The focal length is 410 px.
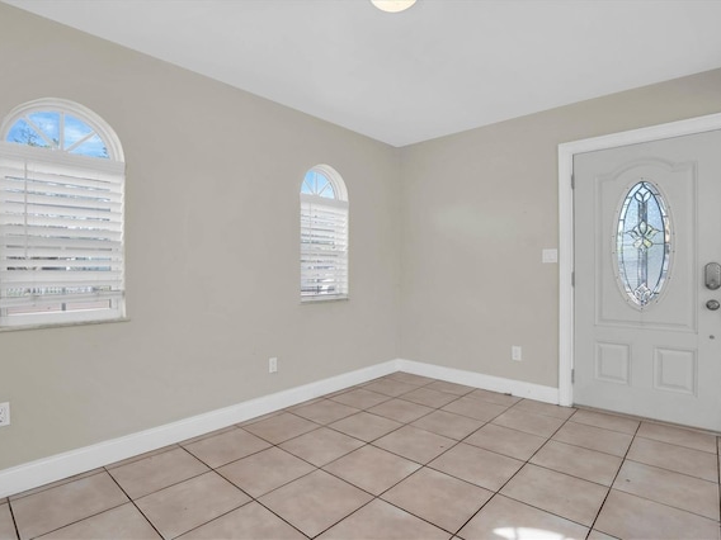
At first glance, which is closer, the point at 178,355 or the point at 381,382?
the point at 178,355

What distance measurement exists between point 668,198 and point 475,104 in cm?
163

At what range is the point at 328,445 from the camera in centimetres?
277

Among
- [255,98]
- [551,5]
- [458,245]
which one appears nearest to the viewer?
[551,5]

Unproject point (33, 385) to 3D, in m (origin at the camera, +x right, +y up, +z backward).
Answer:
(-1.80, -0.64, -2.22)

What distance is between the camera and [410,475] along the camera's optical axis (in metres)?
2.36

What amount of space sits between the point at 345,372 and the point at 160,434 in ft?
6.01

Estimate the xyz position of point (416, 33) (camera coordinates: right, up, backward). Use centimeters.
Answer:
(33, 140, -242)

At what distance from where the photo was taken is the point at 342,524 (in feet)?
6.28

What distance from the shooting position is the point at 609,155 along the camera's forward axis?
3.33 meters

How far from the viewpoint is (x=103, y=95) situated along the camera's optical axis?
8.11 feet

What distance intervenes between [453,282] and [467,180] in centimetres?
105

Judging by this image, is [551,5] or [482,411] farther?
[482,411]

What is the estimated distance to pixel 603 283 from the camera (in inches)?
133

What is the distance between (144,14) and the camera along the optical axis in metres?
2.25

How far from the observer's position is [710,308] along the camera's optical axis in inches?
116

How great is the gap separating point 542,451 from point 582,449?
11.0 inches

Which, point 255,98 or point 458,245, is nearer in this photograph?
point 255,98

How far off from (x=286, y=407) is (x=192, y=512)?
59.6 inches

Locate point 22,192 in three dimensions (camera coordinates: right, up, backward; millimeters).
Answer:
(-1844, 425, -2198)

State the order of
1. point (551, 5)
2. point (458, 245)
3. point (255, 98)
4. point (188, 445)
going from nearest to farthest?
1. point (551, 5)
2. point (188, 445)
3. point (255, 98)
4. point (458, 245)

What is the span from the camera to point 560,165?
3553 millimetres

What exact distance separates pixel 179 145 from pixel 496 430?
10.1ft
